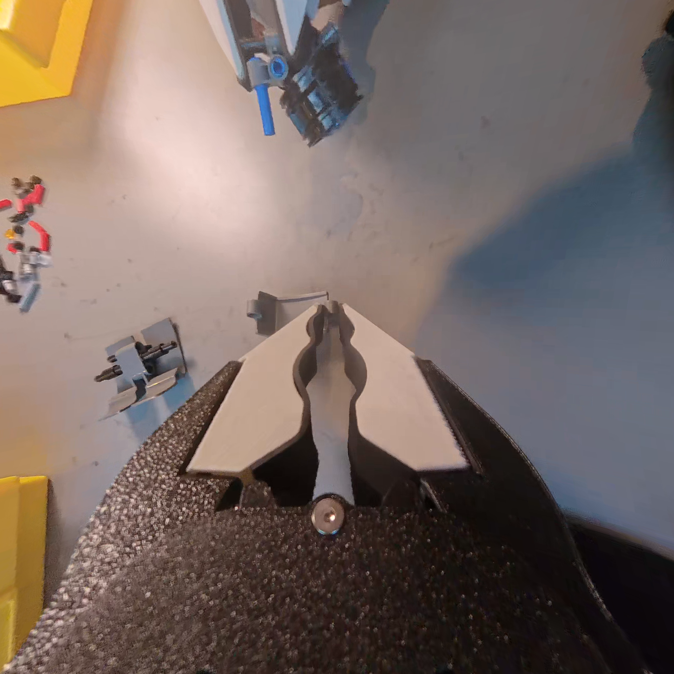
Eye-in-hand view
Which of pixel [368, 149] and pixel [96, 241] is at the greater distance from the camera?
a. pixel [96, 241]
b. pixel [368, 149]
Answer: a.
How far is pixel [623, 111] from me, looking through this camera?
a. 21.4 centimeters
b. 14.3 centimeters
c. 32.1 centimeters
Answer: b.
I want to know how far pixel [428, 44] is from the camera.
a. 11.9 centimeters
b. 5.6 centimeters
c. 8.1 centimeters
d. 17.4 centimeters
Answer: d.
